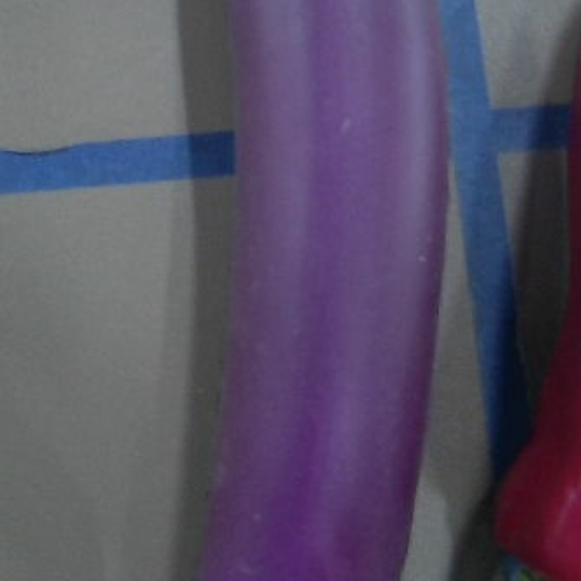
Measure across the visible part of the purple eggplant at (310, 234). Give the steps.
Physical size ≈ 3.9 cm
Edge pixels: (236, 232), (443, 238)
Size in the image = sqrt((443 - 236)^2 + (238 - 232)^2) = 207 px
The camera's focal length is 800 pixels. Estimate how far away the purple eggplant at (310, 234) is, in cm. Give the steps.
Distance from the camera = focal length * physical size / size in the image = 800 * 3.9 / 207 = 15.1 cm
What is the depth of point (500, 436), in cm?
17.4
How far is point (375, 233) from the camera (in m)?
0.144
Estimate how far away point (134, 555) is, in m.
0.170
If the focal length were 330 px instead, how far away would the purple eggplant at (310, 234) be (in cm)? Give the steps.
Distance from the camera = focal length * physical size / size in the image = 330 * 3.9 / 207 = 6.2 cm
